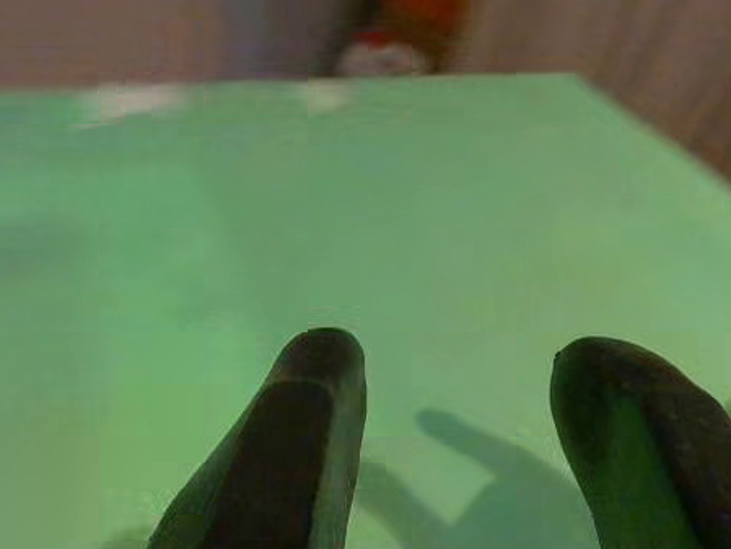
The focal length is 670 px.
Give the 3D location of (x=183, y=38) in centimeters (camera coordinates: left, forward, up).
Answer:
(24.1, 91.7, 31.3)

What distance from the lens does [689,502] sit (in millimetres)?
60

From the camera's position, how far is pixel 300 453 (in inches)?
2.64

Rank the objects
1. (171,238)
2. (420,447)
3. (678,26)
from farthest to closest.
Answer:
(678,26), (171,238), (420,447)

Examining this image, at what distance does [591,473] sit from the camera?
0.280 feet

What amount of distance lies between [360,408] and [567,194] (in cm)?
30.9

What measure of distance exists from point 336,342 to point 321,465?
3.1 cm

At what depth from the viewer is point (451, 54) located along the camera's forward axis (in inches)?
37.11

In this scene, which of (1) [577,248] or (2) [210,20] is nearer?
(1) [577,248]

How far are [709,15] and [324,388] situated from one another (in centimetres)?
86.4

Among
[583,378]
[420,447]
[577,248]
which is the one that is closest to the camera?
[583,378]

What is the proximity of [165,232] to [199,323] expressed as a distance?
5.3 centimetres

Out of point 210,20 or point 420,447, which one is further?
point 210,20

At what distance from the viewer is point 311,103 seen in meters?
0.387

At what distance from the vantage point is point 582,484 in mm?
90

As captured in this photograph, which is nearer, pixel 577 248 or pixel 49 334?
pixel 49 334

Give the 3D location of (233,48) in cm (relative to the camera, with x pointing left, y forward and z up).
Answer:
(18.5, 97.3, 32.0)

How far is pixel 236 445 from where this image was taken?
70 mm

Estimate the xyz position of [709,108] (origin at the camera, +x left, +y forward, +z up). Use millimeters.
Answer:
(-425, 796, 206)

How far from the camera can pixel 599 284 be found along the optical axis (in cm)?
31.8

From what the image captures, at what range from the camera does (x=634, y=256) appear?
1.136 ft

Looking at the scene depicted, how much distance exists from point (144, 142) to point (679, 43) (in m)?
0.712

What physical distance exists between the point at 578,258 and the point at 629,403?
26.9 centimetres
